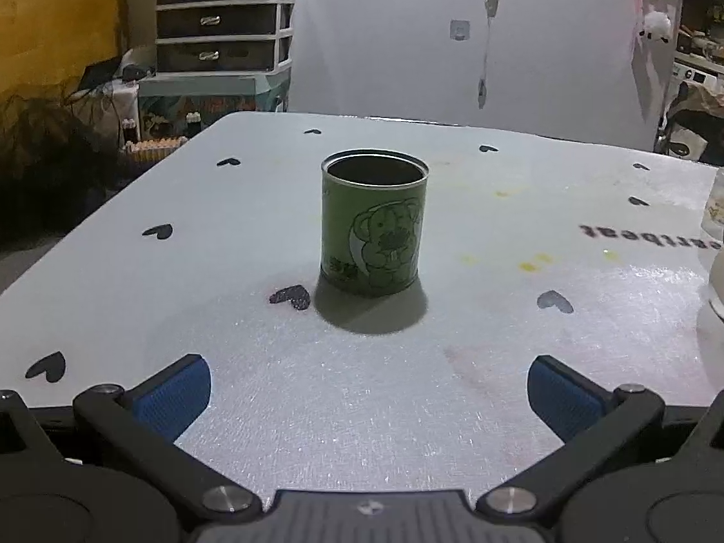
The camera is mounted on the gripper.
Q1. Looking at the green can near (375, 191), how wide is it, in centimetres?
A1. roughly 6.6 centimetres

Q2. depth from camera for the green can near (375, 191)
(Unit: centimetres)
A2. It's 29.4 centimetres away.

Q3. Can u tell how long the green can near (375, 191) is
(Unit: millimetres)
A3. Probably 106 millimetres.

